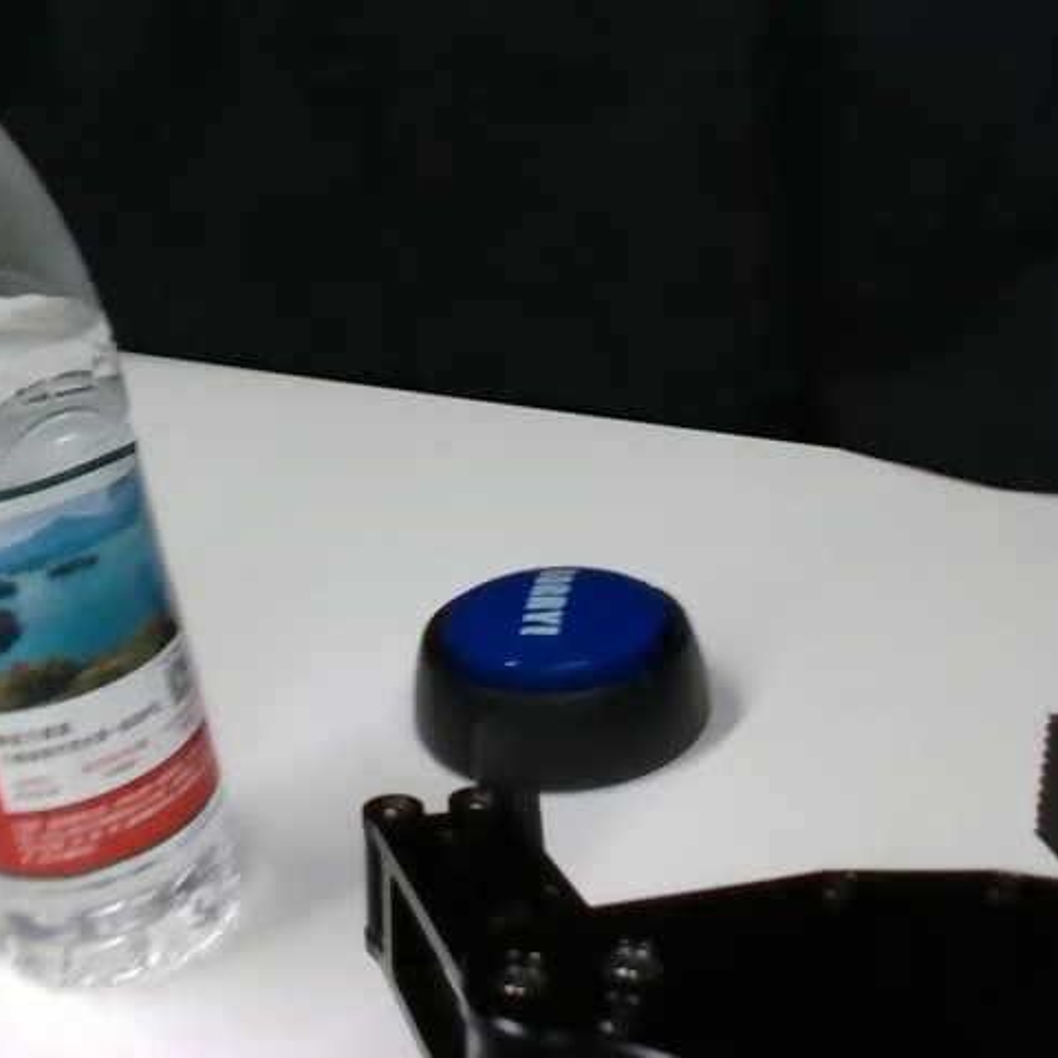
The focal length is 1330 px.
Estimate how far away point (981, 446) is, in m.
0.519
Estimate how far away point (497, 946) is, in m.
0.111
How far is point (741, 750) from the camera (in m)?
0.374
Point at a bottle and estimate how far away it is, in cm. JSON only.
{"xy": [1, 574], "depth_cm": 26.4}
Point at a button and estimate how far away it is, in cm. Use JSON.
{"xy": [560, 649], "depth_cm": 36.3}
